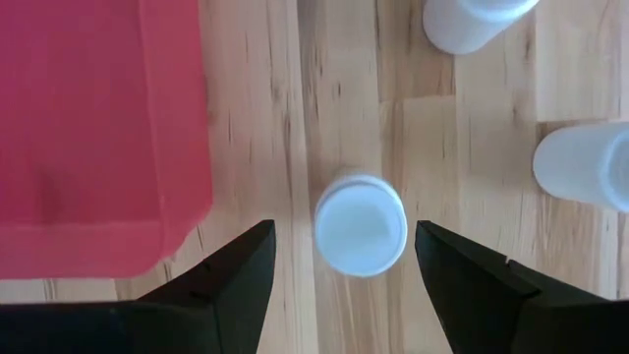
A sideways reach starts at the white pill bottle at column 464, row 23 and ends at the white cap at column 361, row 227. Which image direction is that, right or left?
Left.
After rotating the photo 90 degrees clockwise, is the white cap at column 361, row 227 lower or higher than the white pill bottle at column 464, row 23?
Higher.
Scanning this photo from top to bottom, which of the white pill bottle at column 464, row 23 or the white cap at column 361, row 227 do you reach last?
The white cap.
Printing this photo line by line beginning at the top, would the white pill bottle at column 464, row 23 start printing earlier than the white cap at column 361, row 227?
Yes.
